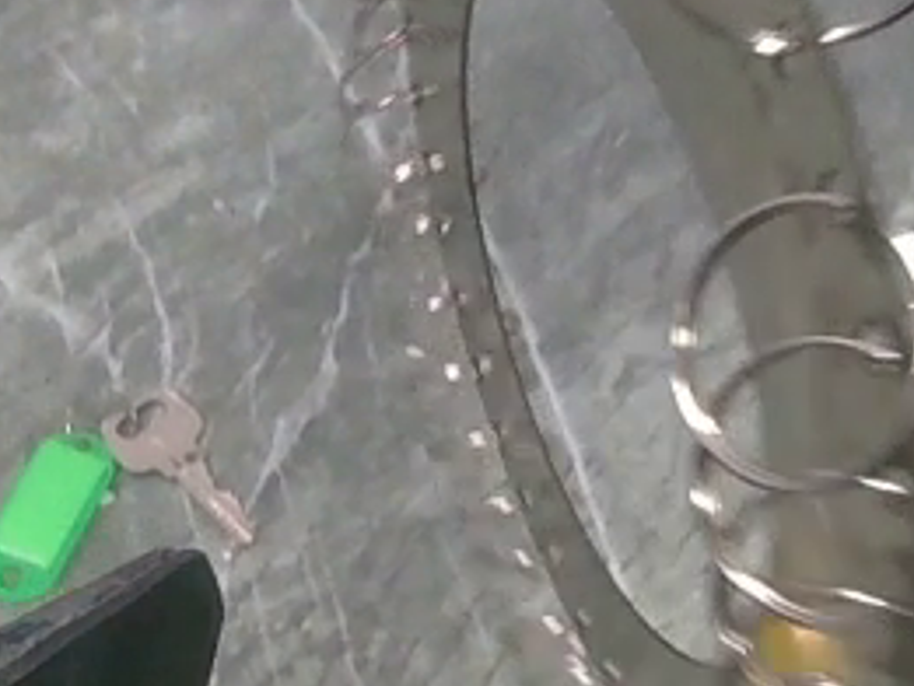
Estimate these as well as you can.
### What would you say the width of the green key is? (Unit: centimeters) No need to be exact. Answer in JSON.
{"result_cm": 2}

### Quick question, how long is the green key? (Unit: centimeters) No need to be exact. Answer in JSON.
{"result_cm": 5}

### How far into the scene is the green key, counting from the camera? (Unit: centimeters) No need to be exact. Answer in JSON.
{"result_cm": 35}

